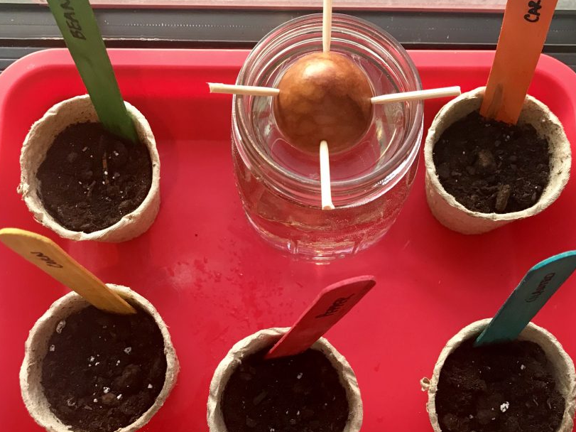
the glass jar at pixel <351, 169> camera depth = 44.4 cm
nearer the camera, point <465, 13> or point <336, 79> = Point <336, 79>
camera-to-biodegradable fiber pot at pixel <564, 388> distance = 44.0 cm
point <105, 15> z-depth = 51.1 cm
